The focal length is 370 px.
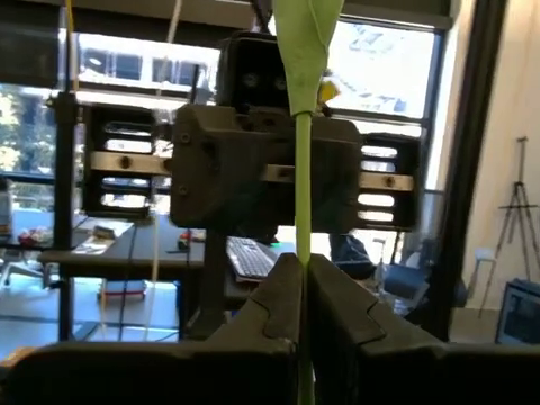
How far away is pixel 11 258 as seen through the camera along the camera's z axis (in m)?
3.040

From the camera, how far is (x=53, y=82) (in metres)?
3.043

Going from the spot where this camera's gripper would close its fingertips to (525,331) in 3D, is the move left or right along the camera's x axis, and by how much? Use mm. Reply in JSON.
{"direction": "right", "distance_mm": 1690}

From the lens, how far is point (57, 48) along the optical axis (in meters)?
2.991

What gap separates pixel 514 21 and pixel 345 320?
11.589 ft

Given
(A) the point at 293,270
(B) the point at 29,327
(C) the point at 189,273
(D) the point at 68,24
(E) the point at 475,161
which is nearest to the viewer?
(A) the point at 293,270

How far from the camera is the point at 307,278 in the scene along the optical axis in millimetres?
89

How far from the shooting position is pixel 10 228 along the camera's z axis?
179.7cm

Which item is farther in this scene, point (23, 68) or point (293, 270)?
point (23, 68)

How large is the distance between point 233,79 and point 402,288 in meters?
2.351

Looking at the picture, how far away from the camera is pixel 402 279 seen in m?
2.368

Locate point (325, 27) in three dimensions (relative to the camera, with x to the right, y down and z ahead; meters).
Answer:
(0.015, -0.048, 0.100)

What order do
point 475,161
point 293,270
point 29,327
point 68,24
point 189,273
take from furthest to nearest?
point 68,24 > point 29,327 > point 189,273 > point 475,161 > point 293,270

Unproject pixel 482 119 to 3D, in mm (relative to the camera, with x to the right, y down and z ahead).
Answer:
(304, -118, 518)

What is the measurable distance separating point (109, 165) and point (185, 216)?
4.2 cm

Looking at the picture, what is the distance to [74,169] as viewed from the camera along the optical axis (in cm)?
93.5

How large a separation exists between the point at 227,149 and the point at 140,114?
49 mm

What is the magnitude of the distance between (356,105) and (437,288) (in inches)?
116.82

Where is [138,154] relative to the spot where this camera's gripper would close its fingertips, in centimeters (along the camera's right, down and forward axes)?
(-7.4, -4.3, 6.8)

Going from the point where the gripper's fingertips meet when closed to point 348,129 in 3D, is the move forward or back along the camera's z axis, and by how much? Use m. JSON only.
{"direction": "forward", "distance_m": 0.064}

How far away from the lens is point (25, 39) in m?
2.958

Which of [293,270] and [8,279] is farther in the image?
[8,279]

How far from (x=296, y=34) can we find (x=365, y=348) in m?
0.084

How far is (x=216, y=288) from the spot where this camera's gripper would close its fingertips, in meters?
0.501

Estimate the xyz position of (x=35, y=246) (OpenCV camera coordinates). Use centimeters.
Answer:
(-109.5, 20.8, 168.5)

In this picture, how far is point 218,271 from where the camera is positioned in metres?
0.585

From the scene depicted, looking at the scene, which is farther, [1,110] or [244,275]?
[1,110]
